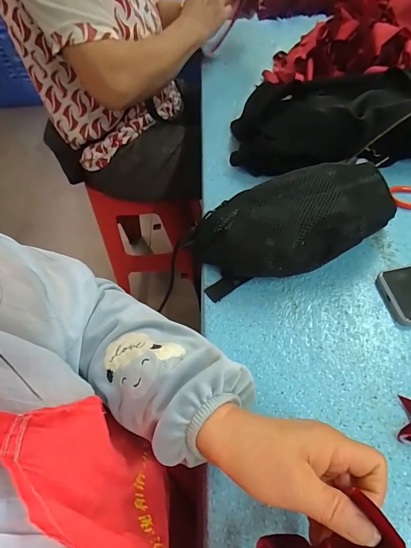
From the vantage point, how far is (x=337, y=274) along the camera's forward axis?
40.6 centimetres

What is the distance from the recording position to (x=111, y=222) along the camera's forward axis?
3.409 ft

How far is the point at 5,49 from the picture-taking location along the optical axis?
2.00 metres

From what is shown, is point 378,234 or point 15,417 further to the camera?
point 378,234

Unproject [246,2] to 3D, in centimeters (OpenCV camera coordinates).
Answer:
(9.7, -55.9, 75.7)

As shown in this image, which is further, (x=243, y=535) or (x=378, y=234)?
(x=378, y=234)

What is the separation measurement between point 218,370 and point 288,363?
0.422ft

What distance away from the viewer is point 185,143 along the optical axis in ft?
2.71

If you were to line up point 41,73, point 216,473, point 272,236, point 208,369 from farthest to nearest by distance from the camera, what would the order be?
point 41,73
point 272,236
point 216,473
point 208,369

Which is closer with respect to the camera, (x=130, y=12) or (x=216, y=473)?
(x=216, y=473)

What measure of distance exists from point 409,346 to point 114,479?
0.32m

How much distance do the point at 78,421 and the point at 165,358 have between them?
0.252 ft

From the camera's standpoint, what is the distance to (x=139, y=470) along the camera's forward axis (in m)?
0.30

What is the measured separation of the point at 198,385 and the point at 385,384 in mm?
206

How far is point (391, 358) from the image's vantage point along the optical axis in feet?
1.06

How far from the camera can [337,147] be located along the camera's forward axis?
49.0 cm

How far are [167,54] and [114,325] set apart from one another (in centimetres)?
52.4

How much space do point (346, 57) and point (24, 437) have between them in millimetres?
742

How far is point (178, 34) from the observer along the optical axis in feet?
2.14

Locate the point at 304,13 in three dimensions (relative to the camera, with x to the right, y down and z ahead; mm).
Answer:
(281, -693, 951)

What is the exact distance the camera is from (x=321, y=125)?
0.50 metres

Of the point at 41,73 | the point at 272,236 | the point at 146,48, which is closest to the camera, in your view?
the point at 272,236

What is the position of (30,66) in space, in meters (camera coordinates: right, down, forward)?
(-0.318, -0.380, 0.724)
